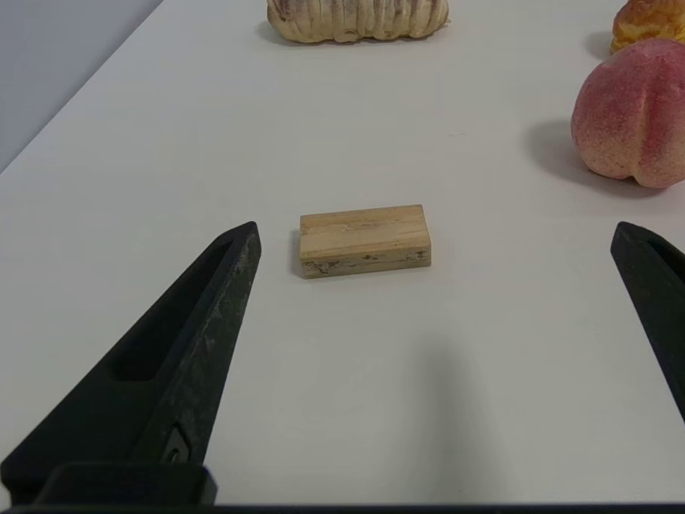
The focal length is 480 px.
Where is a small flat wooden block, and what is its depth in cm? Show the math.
Location: (364, 240)
Opposite edges: (298, 248), (429, 234)
Size in pixels = √((429 - 298)² + (248 - 234)²) = 132 px
Actual size ≈ 6.1 cm
Depth = focal length × actual size / size in pixels = 480 × 6.1 / 132 = 22.2 cm
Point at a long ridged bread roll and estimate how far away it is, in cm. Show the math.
Location: (357, 8)
Opposite edges: (266, 10), (448, 6)
Size in pixels = √((448 - 266)² + (10 - 6)²) = 182 px
Actual size ≈ 15.2 cm
Depth = focal length × actual size / size in pixels = 480 × 15.2 / 182 = 40.1 cm
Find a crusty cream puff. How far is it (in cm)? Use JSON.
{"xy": [668, 13], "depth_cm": 33.9}
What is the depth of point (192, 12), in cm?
47.7
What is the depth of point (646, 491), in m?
0.164
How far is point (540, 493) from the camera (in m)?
0.164
